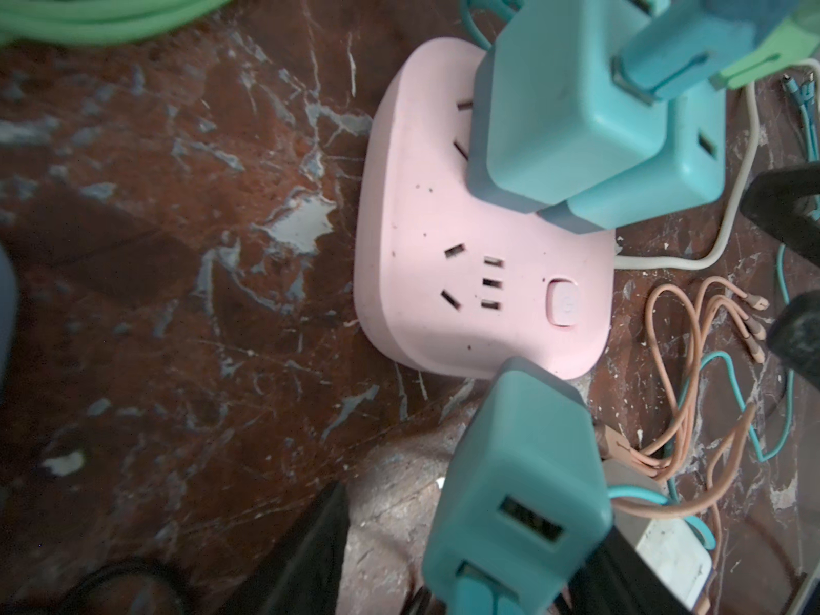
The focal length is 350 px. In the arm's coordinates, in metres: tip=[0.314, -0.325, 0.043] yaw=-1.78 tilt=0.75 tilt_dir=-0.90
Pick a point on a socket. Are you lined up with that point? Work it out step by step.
Socket: at (457, 265)
Spot straight below the gripper: (450, 505)
Error right in the picture ≈ 0.002 m
Error up in the picture ≈ 0.063 m
Picture right, in the arm's axes = (cos(yaw), sin(yaw)) = (cos(-1.78), sin(-1.78)) = (-0.208, -0.978)
Picture up, in the arm's axes = (-sin(yaw), cos(yaw)) = (0.978, -0.208)
Move = error right * picture right + error up * picture up = 0.002 * (-0.208, -0.978) + 0.063 * (0.978, -0.208) = (0.061, -0.015) m
Target = tip + move = (0.314, -0.325) + (0.061, -0.015) = (0.375, -0.340) m
Distance to move = sqrt(0.061^2 + (-0.015)^2) = 0.063 m
Lined up (within 0.02 m)? 0.063 >= 0.02, so no
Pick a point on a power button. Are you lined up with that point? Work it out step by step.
Power button: at (563, 291)
Spot straight below the gripper: (450, 505)
Error right in the picture ≈ 0.045 m
Error up in the picture ≈ 0.058 m
Picture right, in the arm's axes = (cos(yaw), sin(yaw)) = (cos(-1.78), sin(-1.78)) = (-0.208, -0.978)
Picture up, in the arm's axes = (-sin(yaw), cos(yaw)) = (0.978, -0.208)
Move = error right * picture right + error up * picture up = 0.045 * (-0.208, -0.978) + 0.058 * (0.978, -0.208) = (0.047, -0.056) m
Target = tip + move = (0.314, -0.325) + (0.047, -0.056) = (0.361, -0.381) m
Distance to move = sqrt(0.047^2 + (-0.056)^2) = 0.073 m
Lined up (within 0.02 m)? 0.073 >= 0.02, so no
